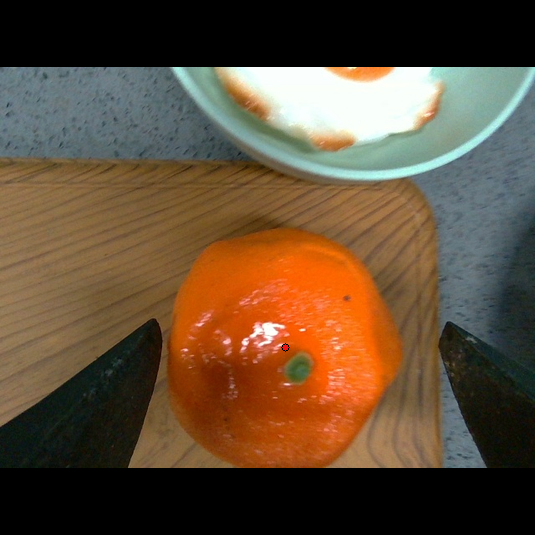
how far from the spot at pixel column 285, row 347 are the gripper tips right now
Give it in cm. 2.2 cm, roughly.
